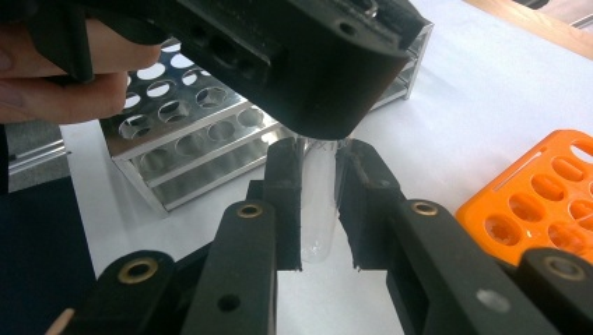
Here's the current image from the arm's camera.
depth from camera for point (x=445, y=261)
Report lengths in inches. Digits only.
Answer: 2.3
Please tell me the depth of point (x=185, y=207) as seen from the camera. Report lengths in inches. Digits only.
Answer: 8.8
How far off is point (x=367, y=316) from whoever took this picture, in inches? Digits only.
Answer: 7.0
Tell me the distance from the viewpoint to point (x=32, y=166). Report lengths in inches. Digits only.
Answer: 43.8
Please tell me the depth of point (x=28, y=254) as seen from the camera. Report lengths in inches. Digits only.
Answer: 9.4
